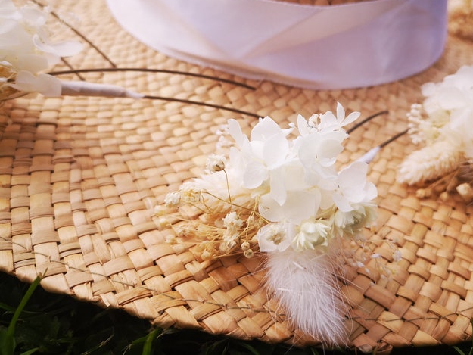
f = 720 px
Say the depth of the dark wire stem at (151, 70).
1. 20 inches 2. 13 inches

2

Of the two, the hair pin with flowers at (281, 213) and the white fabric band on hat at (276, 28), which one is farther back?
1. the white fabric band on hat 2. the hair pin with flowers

1

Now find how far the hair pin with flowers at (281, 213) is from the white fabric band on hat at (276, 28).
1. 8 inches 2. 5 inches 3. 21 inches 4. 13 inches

2

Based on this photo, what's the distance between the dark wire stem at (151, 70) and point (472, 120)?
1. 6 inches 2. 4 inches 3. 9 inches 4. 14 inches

1

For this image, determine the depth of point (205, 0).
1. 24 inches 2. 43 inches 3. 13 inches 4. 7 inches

3

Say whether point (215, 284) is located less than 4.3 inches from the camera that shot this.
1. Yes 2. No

2

